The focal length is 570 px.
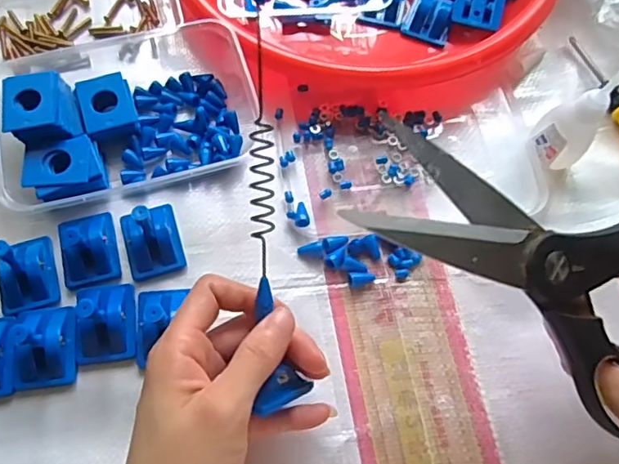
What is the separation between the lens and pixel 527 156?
0.39 meters

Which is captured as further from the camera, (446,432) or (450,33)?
(450,33)

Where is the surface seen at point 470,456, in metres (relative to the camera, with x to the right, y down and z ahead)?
(0.085, 0.120, 0.323)

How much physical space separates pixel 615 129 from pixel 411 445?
0.851 feet

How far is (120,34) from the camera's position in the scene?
0.41 meters

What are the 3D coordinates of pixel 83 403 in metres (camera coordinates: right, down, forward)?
(-0.127, 0.096, 0.315)

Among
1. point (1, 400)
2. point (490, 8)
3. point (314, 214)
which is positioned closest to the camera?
point (1, 400)

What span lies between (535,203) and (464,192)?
0.488ft

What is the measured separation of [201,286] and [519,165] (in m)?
0.23

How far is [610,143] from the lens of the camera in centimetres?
40.9

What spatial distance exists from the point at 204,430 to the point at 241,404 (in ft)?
0.06

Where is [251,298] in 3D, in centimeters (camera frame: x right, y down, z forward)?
(-3.0, 3.3, 28.8)

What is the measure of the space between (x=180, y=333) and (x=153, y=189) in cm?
13.4

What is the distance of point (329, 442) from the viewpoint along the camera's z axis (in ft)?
1.03

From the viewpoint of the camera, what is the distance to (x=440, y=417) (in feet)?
1.08

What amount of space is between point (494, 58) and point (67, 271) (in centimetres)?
31.1

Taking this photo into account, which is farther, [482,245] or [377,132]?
[377,132]

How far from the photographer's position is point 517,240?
0.27 metres

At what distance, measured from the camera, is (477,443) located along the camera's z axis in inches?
12.82

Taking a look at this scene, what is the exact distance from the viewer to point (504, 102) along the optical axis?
40.8 centimetres

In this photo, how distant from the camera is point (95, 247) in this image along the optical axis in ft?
1.09

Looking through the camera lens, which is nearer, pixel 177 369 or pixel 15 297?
pixel 177 369

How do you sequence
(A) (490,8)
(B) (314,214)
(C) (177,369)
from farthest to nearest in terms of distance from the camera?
(A) (490,8) → (B) (314,214) → (C) (177,369)
